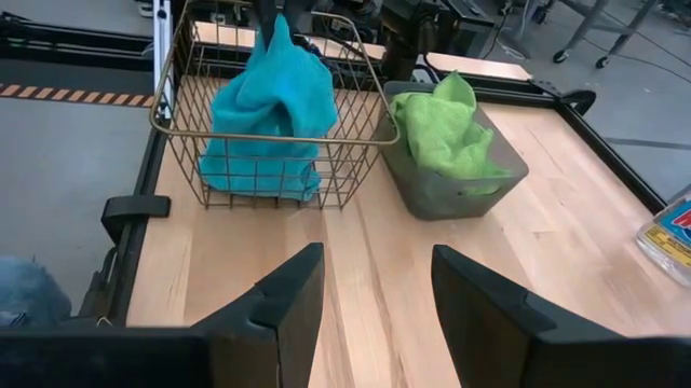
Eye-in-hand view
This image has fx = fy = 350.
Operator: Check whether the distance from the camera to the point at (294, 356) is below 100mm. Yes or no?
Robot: yes
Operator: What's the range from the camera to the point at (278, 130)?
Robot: 346mm
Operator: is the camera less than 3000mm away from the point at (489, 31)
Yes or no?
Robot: yes
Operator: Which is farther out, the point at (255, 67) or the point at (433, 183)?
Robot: the point at (433, 183)
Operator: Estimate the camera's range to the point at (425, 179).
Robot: 400mm
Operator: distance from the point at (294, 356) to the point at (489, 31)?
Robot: 2408mm
